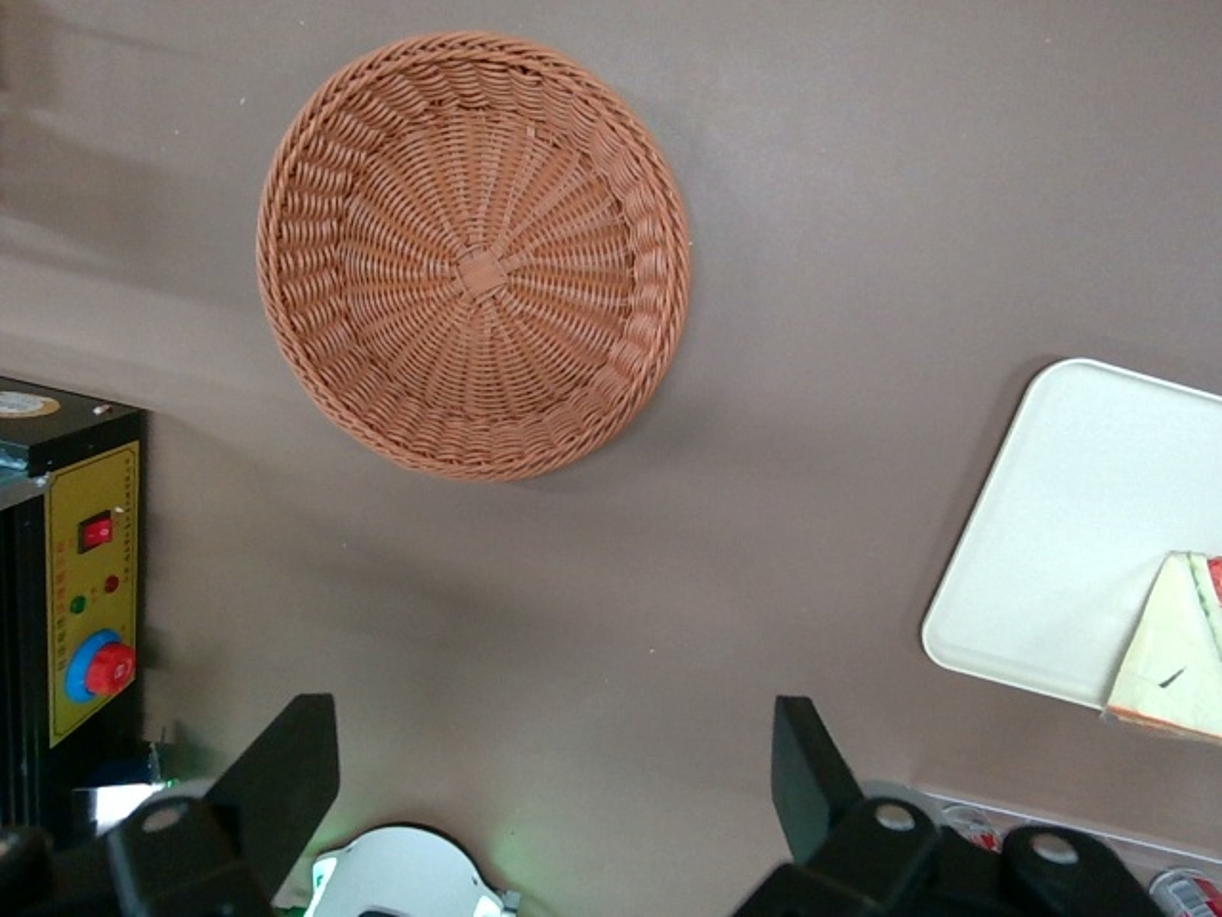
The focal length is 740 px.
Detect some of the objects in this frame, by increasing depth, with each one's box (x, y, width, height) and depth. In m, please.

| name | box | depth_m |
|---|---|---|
| black yellow control box | [0, 378, 145, 464] | 0.515 |
| brown wicker basket | [258, 32, 431, 448] | 0.533 |
| white plastic tray | [922, 359, 300, 350] | 0.557 |

